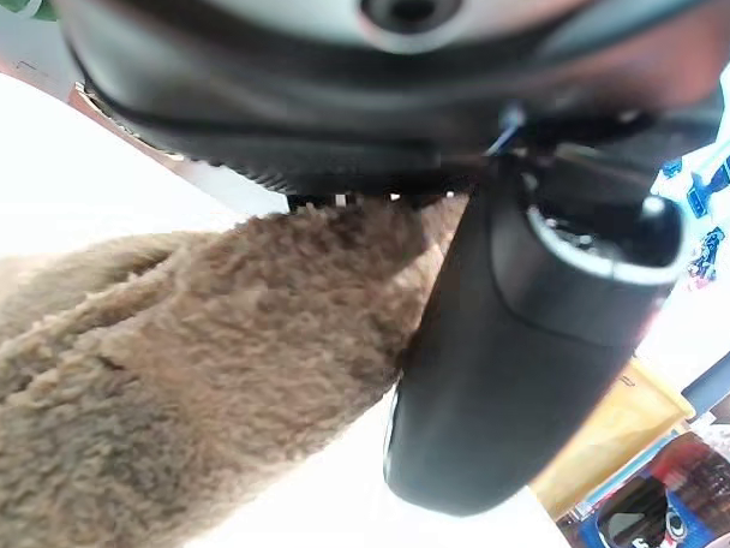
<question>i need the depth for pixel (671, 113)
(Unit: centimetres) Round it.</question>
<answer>5 cm.</answer>
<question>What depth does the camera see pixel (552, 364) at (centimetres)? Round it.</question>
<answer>6 cm.</answer>
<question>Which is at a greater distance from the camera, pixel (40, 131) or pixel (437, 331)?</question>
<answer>Pixel (40, 131).</answer>
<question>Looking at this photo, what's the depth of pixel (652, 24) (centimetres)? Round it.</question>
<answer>4 cm.</answer>
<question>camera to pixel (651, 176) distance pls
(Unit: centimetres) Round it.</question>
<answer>5 cm.</answer>
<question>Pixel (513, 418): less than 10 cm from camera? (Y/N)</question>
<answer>Y.</answer>
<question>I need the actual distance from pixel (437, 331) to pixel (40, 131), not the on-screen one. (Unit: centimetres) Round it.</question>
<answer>22 cm.</answer>
